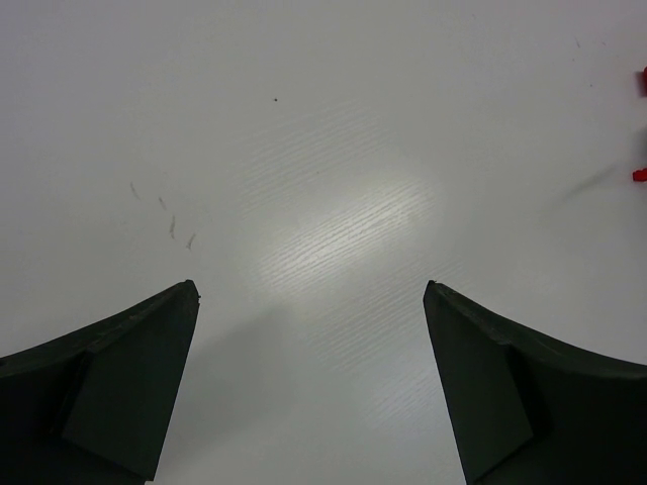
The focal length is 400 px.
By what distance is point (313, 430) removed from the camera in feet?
1.019

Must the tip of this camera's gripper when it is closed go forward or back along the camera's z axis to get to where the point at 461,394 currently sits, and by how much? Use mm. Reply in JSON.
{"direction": "back", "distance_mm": 38}

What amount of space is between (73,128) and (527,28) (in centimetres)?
45.0

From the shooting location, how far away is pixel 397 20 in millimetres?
381

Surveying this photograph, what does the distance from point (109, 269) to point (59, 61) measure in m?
0.163

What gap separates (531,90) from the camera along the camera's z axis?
41.4 cm

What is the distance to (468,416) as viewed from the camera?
106 mm

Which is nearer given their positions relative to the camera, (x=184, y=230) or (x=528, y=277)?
(x=184, y=230)

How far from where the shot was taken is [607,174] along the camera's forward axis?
42.8 cm

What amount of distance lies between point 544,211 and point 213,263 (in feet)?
1.064

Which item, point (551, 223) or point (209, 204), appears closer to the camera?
point (209, 204)

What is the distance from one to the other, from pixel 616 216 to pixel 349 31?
0.342m

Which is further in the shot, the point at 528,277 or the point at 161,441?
the point at 528,277

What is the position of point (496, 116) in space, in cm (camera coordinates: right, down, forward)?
(17.1, -12.7, 39.7)

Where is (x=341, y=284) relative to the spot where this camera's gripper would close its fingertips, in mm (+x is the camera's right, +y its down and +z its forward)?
(18, 16, 182)

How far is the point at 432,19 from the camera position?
391 millimetres

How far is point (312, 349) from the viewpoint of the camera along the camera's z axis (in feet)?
1.045

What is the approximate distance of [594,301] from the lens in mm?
401

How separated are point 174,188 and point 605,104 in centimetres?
46.4

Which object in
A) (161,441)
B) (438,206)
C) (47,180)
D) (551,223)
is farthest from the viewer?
(551,223)

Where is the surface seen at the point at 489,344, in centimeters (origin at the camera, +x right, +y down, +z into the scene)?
(3.8, 2.4, 9.2)

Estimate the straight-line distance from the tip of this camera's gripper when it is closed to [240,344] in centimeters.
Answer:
17.7

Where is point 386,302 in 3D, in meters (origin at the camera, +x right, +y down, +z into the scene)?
(0.051, 0.051, 0.340)

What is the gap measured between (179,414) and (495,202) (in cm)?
33.2

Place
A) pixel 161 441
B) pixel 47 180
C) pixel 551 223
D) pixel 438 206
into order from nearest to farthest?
pixel 161 441
pixel 47 180
pixel 438 206
pixel 551 223

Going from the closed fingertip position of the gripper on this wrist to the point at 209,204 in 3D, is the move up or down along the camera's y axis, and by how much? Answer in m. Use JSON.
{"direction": "up", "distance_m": 0.049}

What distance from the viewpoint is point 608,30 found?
0.456 meters
